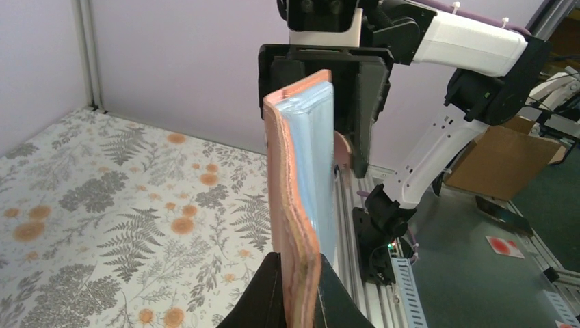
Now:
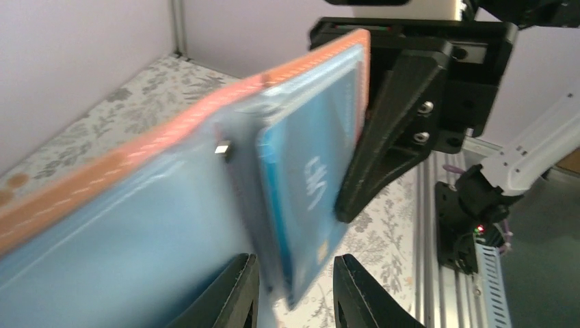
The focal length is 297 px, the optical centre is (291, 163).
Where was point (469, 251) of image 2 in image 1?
[386, 265]
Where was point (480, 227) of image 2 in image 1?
[393, 243]
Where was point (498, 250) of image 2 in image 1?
[410, 260]
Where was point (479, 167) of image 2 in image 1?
[382, 186]
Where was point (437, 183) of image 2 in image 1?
[353, 209]
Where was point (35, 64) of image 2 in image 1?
out of view
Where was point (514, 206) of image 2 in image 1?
[414, 219]
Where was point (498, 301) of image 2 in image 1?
[414, 305]
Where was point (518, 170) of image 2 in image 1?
[408, 185]
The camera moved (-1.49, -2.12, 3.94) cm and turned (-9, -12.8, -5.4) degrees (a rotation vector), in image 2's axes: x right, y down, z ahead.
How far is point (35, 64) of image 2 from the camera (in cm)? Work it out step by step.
Same point in image 1: out of view, so can't triangulate
Estimated depth ≈ 48.4 cm
